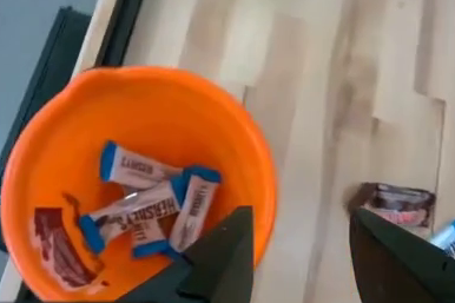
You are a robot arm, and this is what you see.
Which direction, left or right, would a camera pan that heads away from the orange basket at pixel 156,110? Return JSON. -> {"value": "right"}
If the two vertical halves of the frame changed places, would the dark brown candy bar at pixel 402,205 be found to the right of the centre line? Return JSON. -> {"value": "no"}
